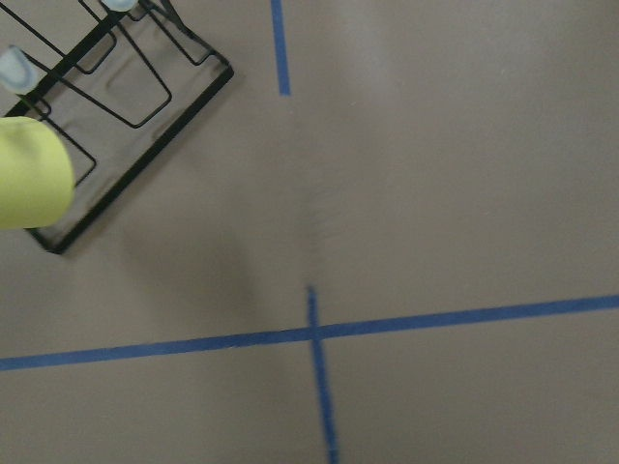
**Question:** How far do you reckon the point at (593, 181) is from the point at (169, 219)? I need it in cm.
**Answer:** About 33.9 cm.

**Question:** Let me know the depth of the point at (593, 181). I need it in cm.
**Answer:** That's 34.9 cm.

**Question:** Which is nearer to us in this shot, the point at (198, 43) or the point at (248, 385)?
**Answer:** Pretty sure it's the point at (248, 385).

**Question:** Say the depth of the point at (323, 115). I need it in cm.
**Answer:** Roughly 38.4 cm.

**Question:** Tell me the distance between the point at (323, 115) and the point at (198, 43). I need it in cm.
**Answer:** It comes to 13.7 cm.

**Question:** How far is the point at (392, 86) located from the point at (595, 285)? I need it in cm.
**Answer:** About 22.3 cm.

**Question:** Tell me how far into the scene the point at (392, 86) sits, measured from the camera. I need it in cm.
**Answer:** Roughly 38.4 cm from the viewpoint.

